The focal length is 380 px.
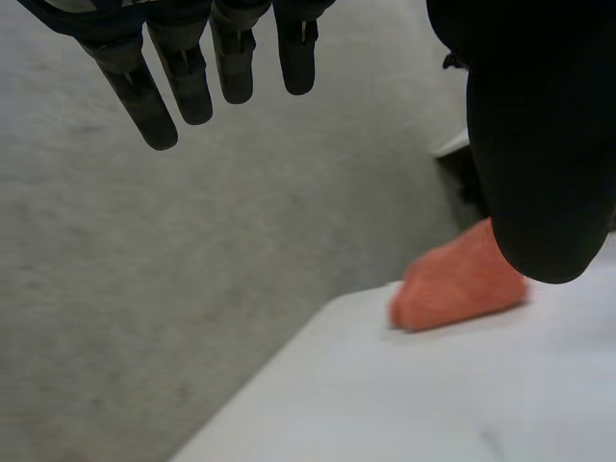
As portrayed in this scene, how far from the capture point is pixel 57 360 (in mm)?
553

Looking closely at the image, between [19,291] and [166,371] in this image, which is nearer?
[19,291]

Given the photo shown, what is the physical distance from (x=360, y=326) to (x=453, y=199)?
117.8 cm

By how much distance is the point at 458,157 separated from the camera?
71.85 inches

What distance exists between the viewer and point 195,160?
81.6cm

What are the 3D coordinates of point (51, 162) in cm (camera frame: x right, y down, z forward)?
(-42.6, -11.9, 62.0)

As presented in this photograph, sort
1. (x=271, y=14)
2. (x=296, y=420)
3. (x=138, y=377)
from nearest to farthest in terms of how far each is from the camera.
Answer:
(x=296, y=420) → (x=138, y=377) → (x=271, y=14)

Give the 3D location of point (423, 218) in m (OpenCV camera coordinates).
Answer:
(0.437, -0.059, 1.449)

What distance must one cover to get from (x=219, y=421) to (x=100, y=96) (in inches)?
25.01

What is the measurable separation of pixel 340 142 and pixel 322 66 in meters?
0.28

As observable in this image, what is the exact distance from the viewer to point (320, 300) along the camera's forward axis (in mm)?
955

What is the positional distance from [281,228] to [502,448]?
678mm

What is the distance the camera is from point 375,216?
4.050ft

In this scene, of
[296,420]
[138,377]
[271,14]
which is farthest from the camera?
[271,14]

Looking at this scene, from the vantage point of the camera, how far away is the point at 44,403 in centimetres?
53.0

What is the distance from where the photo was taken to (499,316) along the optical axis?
1.701 ft

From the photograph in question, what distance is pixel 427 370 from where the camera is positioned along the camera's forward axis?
1.606ft

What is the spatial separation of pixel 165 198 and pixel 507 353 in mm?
634

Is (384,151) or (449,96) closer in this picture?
(384,151)

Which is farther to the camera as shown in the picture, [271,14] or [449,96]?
[449,96]

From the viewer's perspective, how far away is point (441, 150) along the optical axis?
5.545 feet

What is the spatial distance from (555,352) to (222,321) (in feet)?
1.85

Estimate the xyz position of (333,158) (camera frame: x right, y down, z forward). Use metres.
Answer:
(0.075, -0.233, 1.161)
